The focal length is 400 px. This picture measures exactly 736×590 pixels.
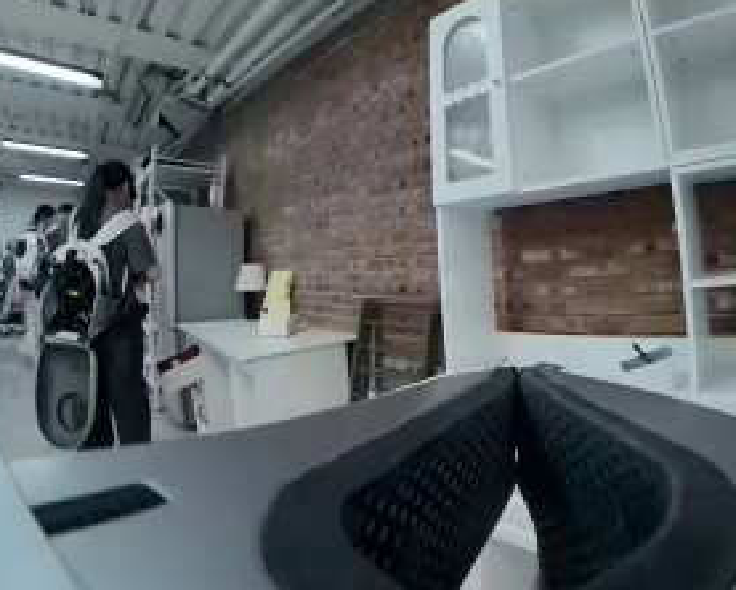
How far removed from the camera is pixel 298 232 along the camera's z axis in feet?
8.635

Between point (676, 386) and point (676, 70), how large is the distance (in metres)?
0.813

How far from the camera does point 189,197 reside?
3.675 m

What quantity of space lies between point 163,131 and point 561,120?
4085 millimetres

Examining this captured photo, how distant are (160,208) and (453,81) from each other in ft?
8.744

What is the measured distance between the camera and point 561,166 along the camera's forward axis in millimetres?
1085

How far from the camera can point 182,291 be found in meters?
2.953

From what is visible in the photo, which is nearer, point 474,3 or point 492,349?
point 474,3

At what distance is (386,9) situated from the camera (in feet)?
6.073

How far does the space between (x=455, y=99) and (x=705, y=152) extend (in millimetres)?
750

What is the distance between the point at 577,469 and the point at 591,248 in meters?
1.218

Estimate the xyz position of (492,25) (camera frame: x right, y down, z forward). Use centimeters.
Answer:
(31.8, -77.5, 94.6)

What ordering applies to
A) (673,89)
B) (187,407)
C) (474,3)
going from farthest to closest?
(187,407) → (474,3) → (673,89)

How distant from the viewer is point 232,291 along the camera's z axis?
315.3 centimetres

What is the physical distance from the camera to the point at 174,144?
13.420 ft

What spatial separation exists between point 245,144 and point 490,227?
2.649 m

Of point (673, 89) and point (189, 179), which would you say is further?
point (189, 179)

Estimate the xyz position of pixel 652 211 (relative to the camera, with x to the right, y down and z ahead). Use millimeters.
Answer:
(804, -207, 936)

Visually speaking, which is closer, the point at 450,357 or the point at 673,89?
the point at 673,89

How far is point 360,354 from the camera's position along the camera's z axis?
192.9 centimetres

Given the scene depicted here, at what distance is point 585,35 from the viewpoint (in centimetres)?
92.9

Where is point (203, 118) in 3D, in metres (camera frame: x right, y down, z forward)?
(-1.799, -1.690, 4.030)

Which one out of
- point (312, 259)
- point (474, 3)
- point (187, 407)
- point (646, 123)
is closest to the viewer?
point (646, 123)
